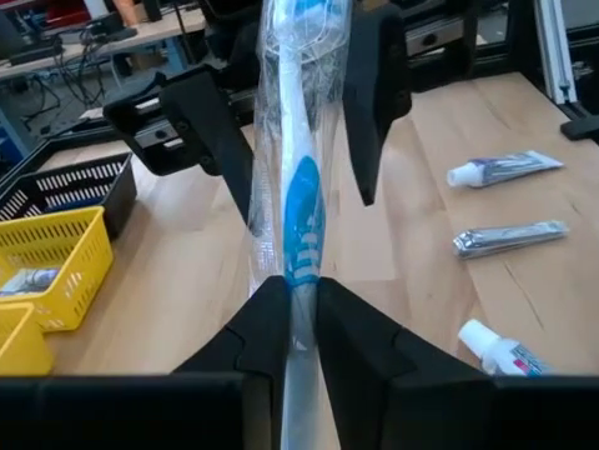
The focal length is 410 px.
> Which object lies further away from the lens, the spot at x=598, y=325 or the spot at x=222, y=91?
the spot at x=598, y=325
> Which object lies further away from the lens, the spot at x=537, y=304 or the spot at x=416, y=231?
the spot at x=416, y=231
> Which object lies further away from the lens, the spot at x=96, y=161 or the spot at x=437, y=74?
the spot at x=96, y=161
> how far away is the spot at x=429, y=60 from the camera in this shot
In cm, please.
~21.4 centimetres
